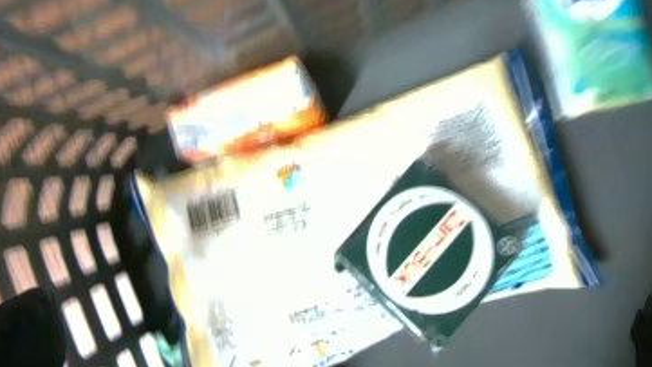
> The gripper is over the barcode at pixel (x=214, y=212) and must go to the green packet at pixel (x=582, y=4). Which way across the image should it move, left or right?
right
> Reading the scene left to right like a line of text, which comes first, the barcode at pixel (x=214, y=212) or the green packet at pixel (x=582, y=4)?
the barcode
> If you pan a magnifier upward starting at the photo's bottom edge, which of the green packet at pixel (x=582, y=4) or the barcode at pixel (x=214, y=212) does it pass over first?
the barcode
